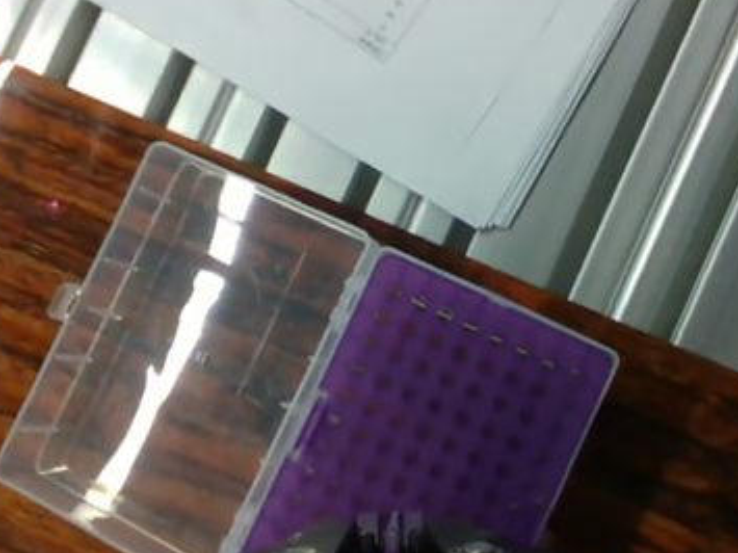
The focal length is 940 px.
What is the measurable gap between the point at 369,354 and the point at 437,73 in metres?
0.11

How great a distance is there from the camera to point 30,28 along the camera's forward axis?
1.160 feet

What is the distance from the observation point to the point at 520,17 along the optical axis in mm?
340

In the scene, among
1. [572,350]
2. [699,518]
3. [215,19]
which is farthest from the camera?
[215,19]

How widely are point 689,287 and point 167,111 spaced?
20.0cm

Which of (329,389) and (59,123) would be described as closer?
(329,389)

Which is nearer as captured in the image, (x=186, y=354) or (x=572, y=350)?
(x=572, y=350)

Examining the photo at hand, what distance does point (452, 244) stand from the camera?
0.34 meters

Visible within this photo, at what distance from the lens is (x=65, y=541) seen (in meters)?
0.34

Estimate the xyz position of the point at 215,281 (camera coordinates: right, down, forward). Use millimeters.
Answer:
(-55, 2, 338)

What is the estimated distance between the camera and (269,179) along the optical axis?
1.126 ft

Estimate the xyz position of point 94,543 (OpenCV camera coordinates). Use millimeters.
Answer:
(-97, 95, 339)

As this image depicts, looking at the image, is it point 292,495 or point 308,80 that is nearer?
point 292,495

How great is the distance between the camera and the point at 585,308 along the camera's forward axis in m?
0.33

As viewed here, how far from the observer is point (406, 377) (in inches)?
11.41

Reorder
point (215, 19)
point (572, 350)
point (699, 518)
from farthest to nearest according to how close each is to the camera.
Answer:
point (215, 19), point (699, 518), point (572, 350)

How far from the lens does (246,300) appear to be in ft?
1.11

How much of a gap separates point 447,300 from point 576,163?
0.276 ft

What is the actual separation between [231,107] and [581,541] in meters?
0.20

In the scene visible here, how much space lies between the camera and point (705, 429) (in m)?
0.33

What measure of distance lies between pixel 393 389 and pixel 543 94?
0.409 ft

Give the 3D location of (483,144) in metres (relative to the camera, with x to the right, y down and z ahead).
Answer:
(0.041, -0.048, 0.337)

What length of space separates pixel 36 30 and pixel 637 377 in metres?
0.25
